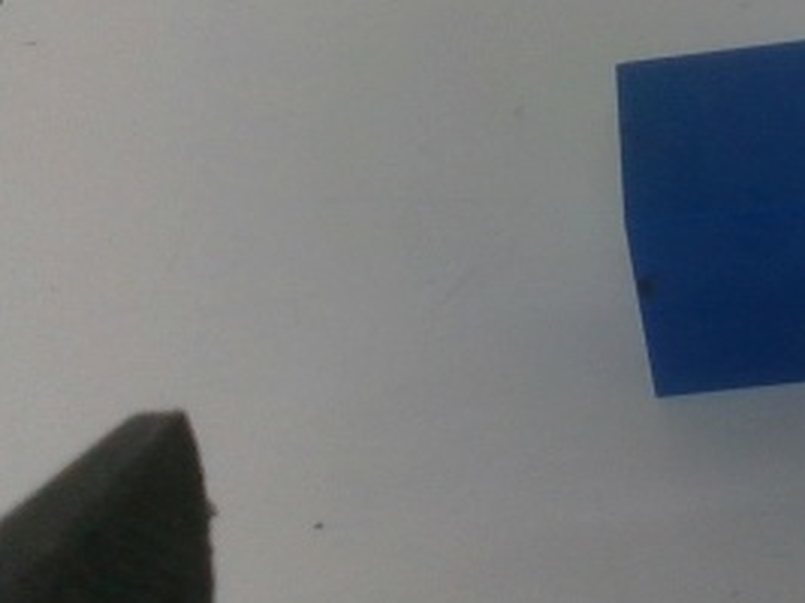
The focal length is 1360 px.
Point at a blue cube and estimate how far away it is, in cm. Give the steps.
Pixel: (749, 131)
Edges: (743, 50), (778, 380)
Apparent size = √((778 − 743)² + (380 − 50)²) = 332 px
Physical size ≈ 6.4 cm
Depth = focal length × physical size ÷ apparent size = 1360 × 6.4 ÷ 332 = 26.2 cm
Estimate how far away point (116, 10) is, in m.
0.411
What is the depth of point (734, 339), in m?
0.254
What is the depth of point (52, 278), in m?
0.322
